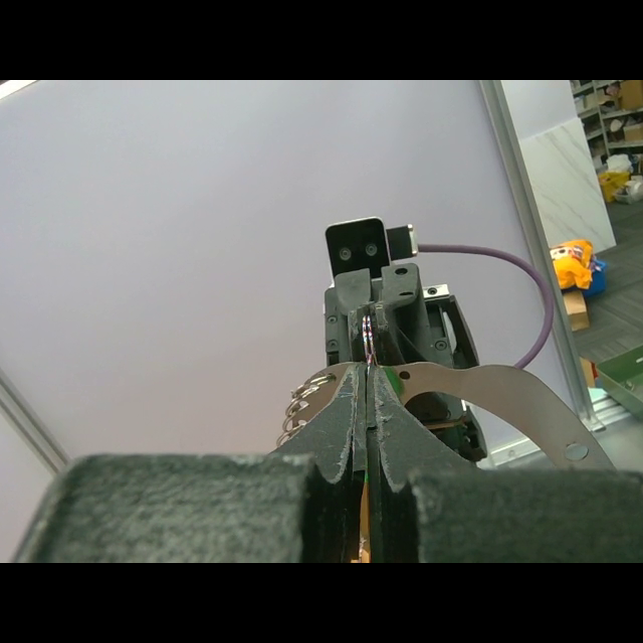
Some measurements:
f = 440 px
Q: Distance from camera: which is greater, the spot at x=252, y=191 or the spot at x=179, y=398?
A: the spot at x=179, y=398
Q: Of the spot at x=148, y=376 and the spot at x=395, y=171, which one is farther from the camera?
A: the spot at x=148, y=376
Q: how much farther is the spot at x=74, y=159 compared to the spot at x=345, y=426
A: 65.2cm
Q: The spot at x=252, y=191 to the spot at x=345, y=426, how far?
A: 69.8cm
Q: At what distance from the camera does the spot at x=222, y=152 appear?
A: 72.2cm
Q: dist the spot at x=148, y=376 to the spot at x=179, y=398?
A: 7.1cm
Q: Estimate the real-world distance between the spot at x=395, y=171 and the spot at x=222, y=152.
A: 28.1cm
